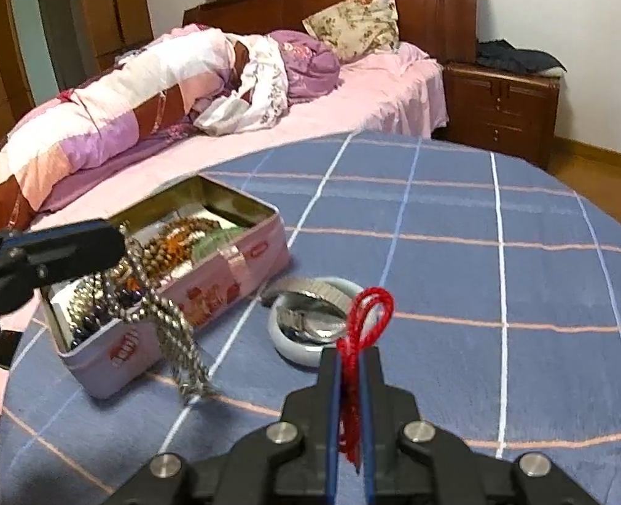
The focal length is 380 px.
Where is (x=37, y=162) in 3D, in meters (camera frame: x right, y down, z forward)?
(-0.726, -0.240, 0.781)

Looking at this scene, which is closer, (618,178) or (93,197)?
(93,197)

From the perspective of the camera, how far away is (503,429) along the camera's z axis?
170 millimetres

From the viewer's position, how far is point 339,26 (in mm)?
1558

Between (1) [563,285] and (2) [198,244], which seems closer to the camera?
(1) [563,285]

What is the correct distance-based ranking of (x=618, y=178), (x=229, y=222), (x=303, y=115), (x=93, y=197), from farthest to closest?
(x=618, y=178) > (x=303, y=115) > (x=93, y=197) > (x=229, y=222)

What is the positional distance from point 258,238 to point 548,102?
155.4 centimetres

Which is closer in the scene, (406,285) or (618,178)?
(406,285)

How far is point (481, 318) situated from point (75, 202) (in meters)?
0.997

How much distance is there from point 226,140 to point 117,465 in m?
0.938

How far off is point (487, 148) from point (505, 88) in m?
0.308

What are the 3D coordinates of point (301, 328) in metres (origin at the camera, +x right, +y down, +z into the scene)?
(-0.006, 0.050, 0.249)

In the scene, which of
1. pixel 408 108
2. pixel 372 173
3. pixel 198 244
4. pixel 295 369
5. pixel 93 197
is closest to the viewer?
pixel 295 369

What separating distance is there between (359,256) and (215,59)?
99.6cm

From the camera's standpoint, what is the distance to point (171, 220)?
383mm

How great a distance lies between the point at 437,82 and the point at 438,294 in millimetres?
1463

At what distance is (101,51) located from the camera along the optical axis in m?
2.363

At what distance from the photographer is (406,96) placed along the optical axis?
1236mm

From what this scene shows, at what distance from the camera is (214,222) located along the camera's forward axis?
36.9 centimetres

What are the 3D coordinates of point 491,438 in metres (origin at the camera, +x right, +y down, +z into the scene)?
(0.096, 0.100, 0.168)

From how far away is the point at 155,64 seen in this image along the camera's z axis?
35.90 inches

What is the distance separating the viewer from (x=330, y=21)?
1593 millimetres

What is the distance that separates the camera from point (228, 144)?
3.198ft
